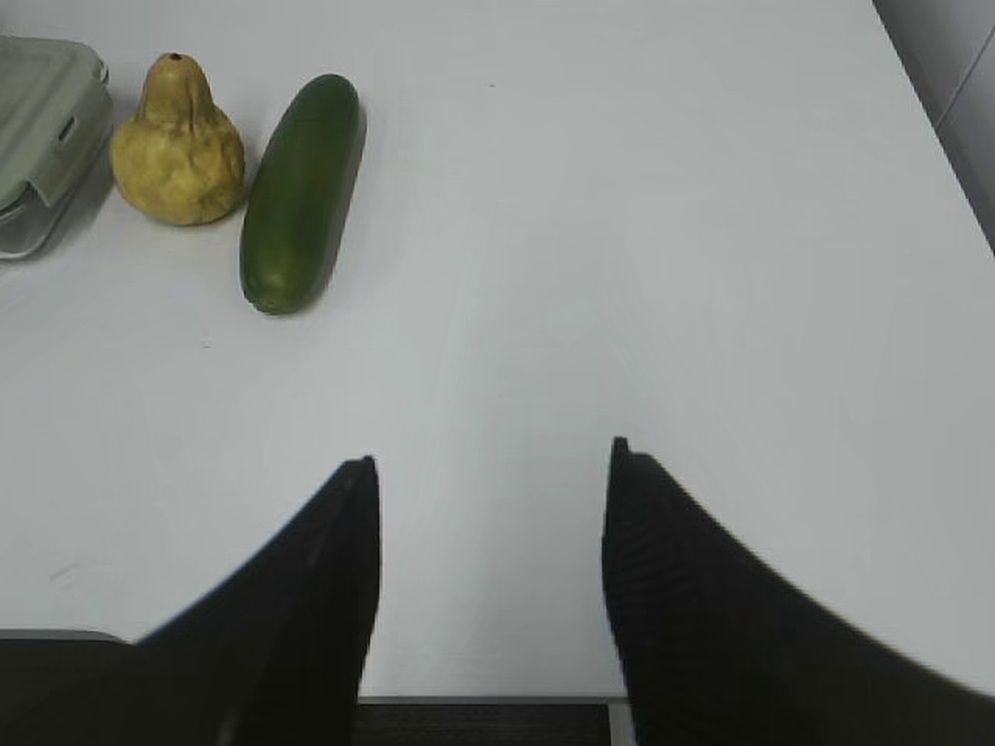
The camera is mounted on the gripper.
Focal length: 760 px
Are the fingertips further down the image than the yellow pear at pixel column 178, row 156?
yes
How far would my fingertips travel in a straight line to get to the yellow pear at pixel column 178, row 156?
350 millimeters
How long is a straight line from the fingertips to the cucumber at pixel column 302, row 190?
330 millimeters
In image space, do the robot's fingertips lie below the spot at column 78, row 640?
no
